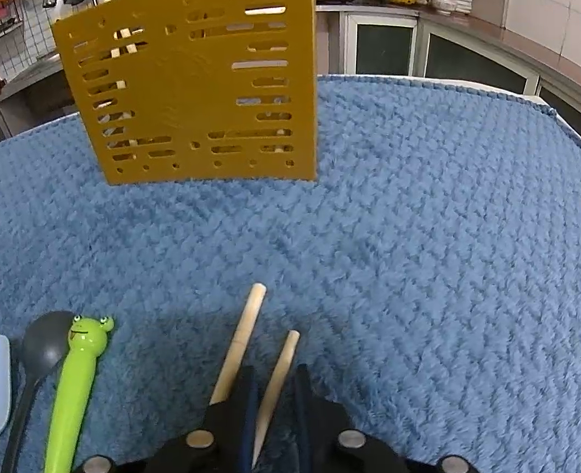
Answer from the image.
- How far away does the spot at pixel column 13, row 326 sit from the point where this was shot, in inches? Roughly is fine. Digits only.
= 5
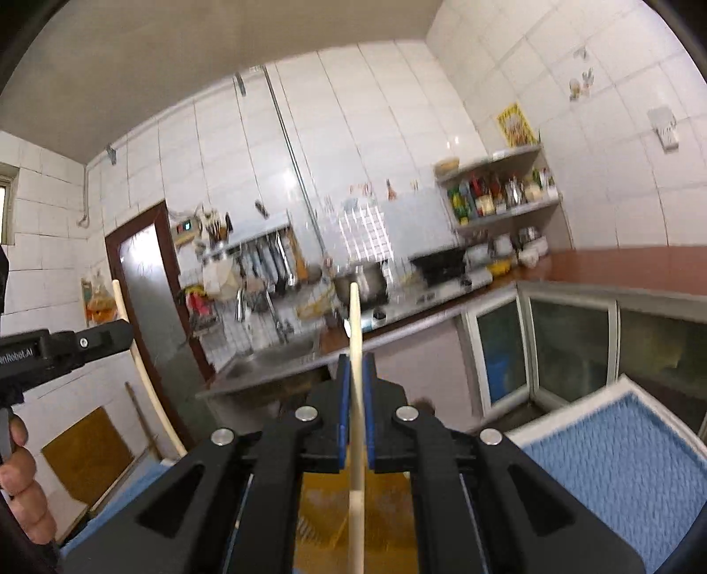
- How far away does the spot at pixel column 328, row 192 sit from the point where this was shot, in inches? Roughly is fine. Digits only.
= 61
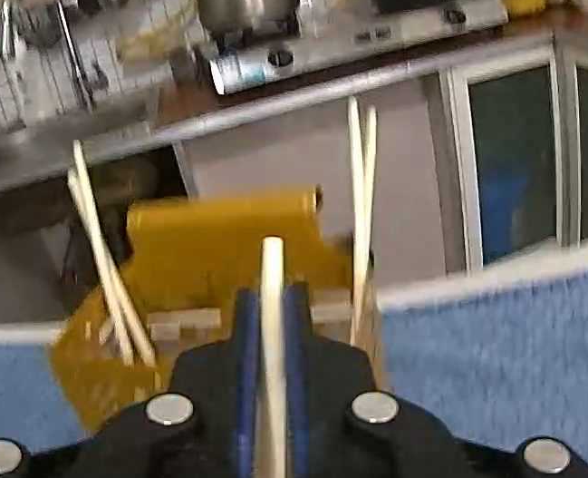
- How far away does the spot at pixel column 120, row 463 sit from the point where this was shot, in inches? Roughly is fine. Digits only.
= 3
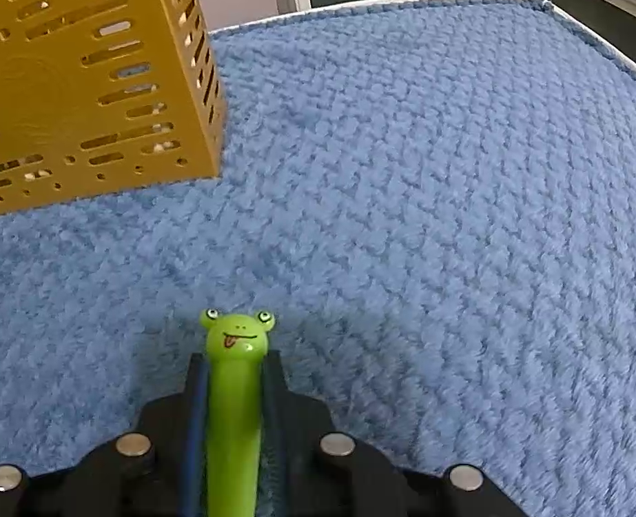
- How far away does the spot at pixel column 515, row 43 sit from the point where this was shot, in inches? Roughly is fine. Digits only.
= 11
